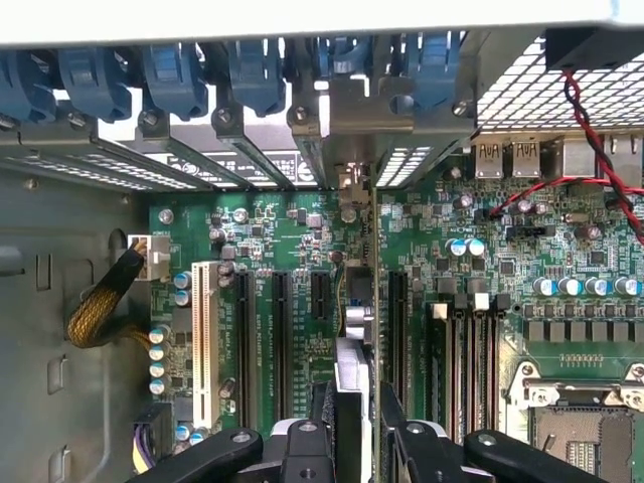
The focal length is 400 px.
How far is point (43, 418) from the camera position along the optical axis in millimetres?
154

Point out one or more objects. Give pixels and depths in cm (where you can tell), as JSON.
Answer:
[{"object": "processor socket", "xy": [579, 422], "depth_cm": 20.4}, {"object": "gpu", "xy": [353, 332]}, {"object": "green motherboard", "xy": [522, 251], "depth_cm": 20.7}, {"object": "yellow-sleeved cable", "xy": [101, 313]}]

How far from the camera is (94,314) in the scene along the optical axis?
0.15 meters

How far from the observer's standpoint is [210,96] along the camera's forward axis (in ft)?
0.34

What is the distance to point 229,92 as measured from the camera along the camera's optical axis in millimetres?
103

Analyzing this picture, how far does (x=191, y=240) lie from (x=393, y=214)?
111 millimetres

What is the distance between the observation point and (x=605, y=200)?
0.20 meters

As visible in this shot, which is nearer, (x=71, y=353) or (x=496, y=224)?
(x=71, y=353)

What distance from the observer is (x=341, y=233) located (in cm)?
21.4

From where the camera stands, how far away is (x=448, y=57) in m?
0.09

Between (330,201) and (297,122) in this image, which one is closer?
(297,122)

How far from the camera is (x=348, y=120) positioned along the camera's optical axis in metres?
0.10

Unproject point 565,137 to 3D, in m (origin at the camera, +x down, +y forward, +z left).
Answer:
(-0.049, 0.176, -0.110)

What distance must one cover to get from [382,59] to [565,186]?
15.6 centimetres

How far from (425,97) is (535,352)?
171 mm

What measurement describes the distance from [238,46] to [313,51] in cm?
1.9

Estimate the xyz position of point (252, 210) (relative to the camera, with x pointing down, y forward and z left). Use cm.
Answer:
(-1.9, 21.6, 3.8)

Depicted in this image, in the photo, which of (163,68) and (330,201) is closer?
(163,68)
